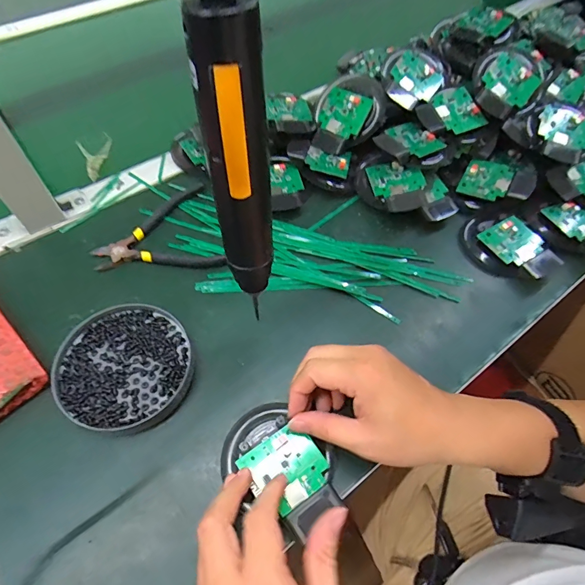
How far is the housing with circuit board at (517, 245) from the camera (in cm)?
44.2
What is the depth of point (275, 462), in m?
0.308
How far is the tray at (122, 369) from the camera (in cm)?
35.4
